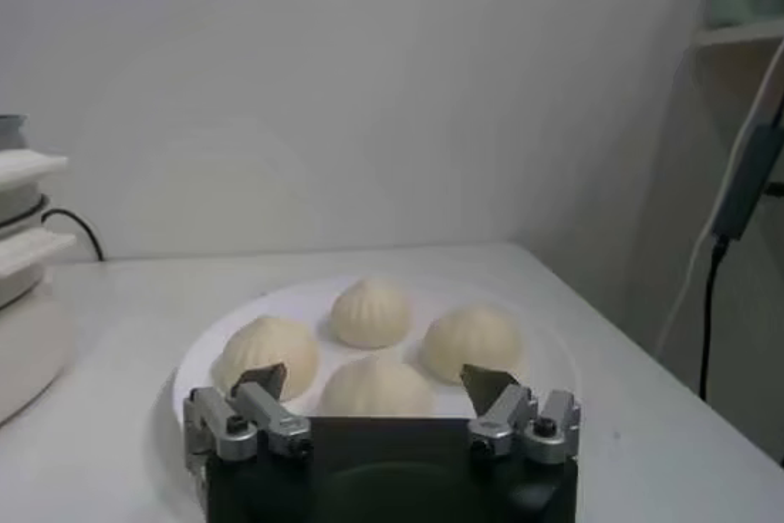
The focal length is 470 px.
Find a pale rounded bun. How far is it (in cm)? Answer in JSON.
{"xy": [273, 340], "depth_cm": 36.9}
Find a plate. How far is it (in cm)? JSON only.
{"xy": [301, 302], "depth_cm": 49.9}
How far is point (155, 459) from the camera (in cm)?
31.5
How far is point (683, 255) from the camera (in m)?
0.731
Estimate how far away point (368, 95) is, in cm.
61.5
